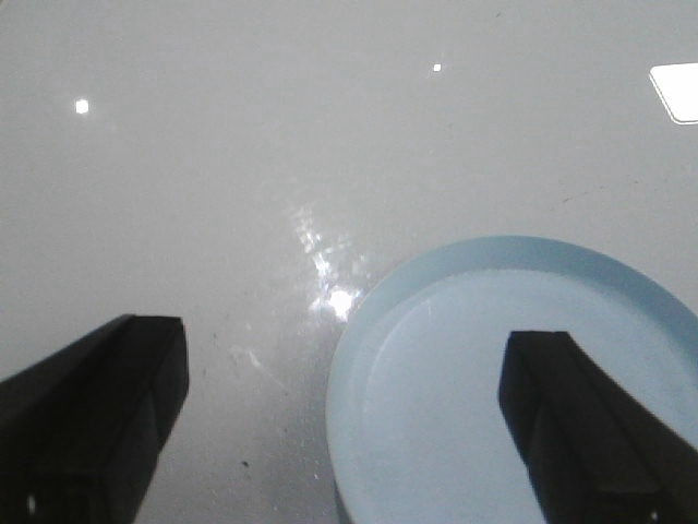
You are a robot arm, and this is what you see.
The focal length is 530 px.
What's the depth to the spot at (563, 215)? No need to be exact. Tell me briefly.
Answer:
It's roughly 13 in from the lens.
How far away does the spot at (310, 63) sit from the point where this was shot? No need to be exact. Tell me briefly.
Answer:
Its depth is about 17 in.
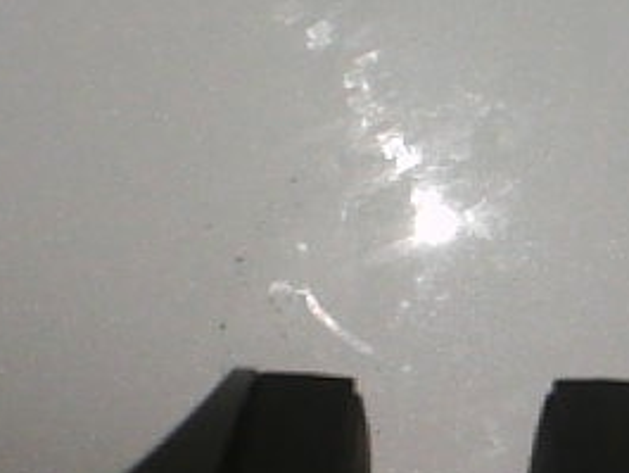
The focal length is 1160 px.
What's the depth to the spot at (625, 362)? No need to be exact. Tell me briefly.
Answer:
It's roughly 12 in from the lens.
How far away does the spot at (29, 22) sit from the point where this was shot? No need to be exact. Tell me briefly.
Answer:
Its depth is about 15 in.
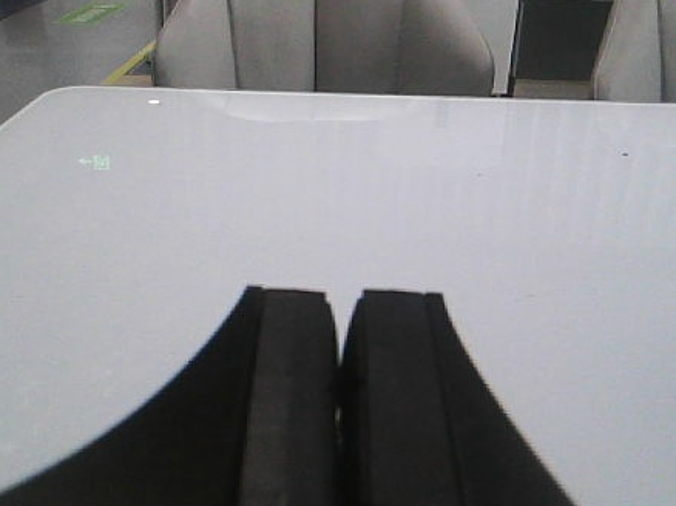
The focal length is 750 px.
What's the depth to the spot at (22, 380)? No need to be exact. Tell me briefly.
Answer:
It's roughly 16 in from the lens.
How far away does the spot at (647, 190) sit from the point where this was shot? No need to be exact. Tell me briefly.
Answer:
Its depth is about 26 in.
